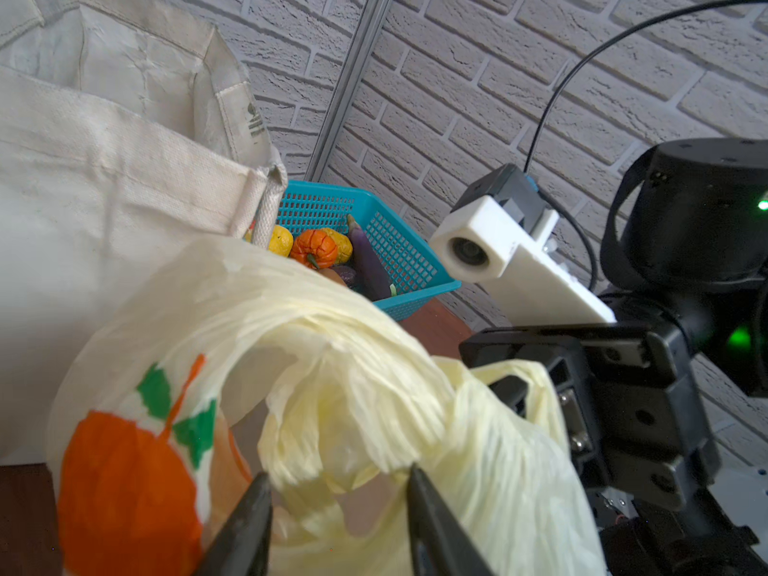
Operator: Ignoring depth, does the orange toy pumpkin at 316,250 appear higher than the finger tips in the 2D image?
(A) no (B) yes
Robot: B
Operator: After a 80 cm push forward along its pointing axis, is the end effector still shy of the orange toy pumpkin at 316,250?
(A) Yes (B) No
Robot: B
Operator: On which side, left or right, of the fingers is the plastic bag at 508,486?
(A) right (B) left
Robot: A
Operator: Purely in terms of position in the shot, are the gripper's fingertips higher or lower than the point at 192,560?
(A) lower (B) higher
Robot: B
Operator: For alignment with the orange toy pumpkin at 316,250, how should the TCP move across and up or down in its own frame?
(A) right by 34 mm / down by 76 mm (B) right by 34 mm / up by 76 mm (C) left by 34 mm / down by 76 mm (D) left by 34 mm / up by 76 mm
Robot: C
